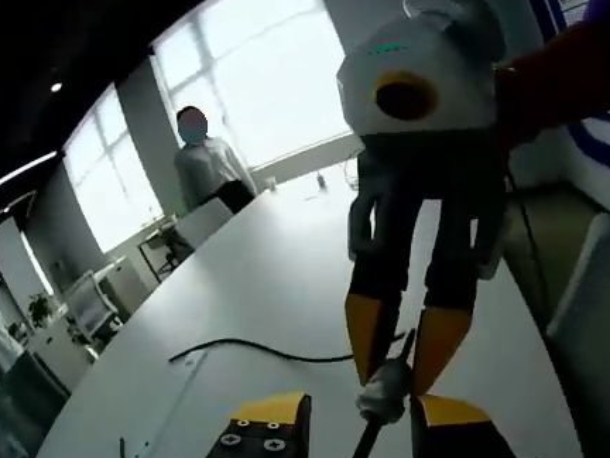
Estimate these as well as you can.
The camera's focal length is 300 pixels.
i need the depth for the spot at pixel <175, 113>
2805 mm
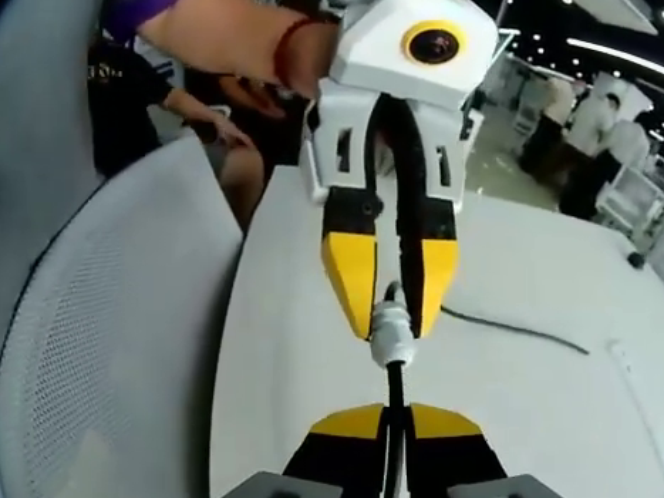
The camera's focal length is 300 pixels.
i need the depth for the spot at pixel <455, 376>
289 mm
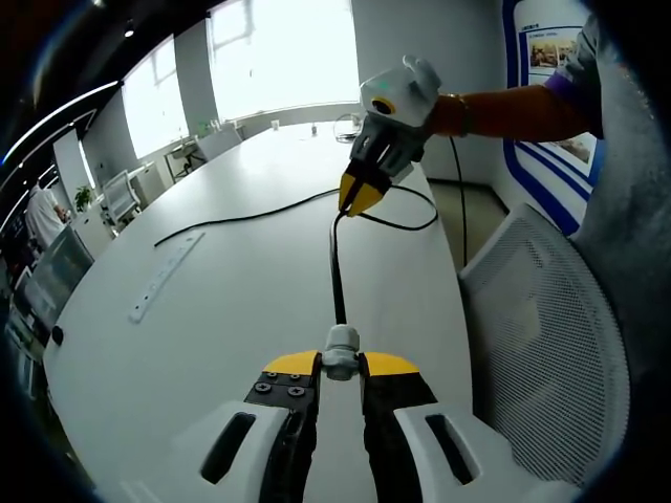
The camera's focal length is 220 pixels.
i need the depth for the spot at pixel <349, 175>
260 mm
